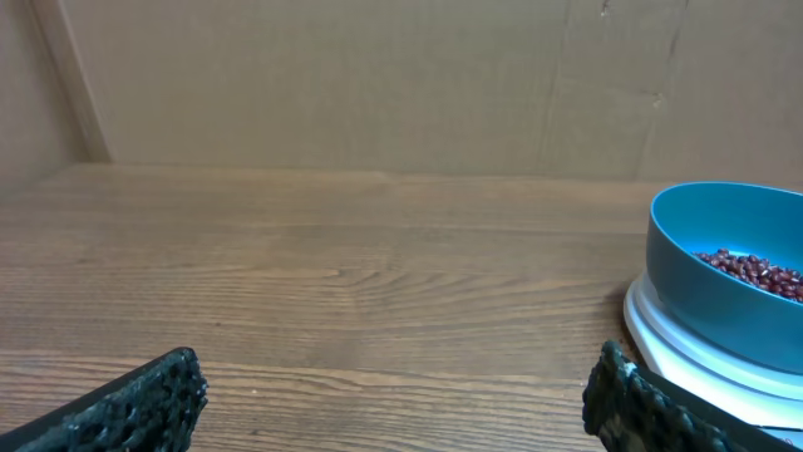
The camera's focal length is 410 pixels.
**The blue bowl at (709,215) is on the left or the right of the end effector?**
Right

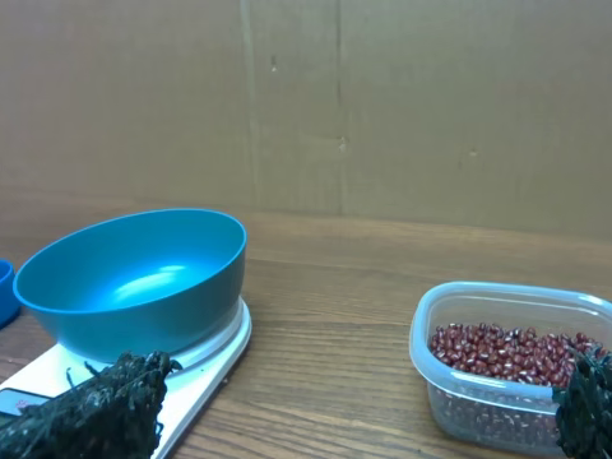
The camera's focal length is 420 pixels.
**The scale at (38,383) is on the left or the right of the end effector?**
Left

